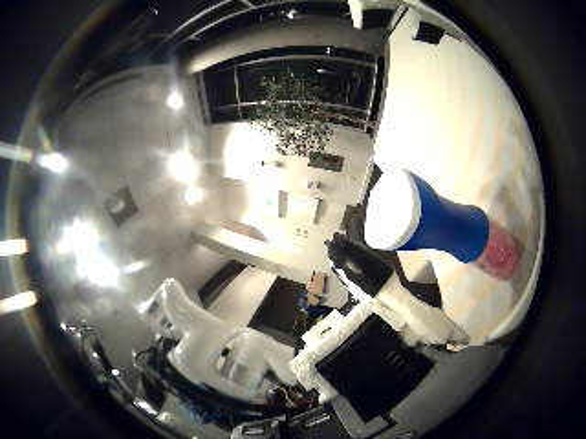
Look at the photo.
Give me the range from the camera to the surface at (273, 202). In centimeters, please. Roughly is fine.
329 cm
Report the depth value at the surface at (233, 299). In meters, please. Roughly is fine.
3.24 m
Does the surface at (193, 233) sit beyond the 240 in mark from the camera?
No
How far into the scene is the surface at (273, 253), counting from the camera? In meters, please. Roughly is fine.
2.92 m
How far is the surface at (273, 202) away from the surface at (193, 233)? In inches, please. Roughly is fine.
85 in
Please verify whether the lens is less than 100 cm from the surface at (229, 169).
No
